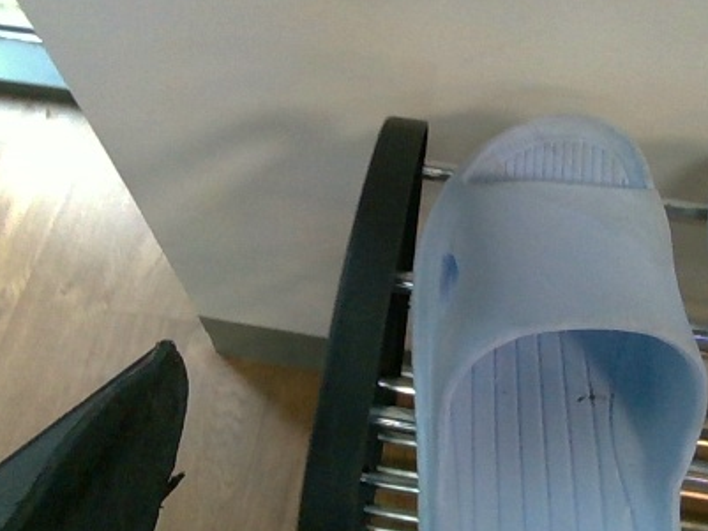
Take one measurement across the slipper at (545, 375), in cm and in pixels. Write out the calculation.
Actual size ≈ 9.5 cm
Edges: (416, 377), (705, 373)
Apparent size = √((705 - 416)² + (377 - 373)²) = 289 px
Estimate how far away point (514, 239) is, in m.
0.256
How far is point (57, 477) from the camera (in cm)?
7.0
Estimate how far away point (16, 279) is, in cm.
80.3
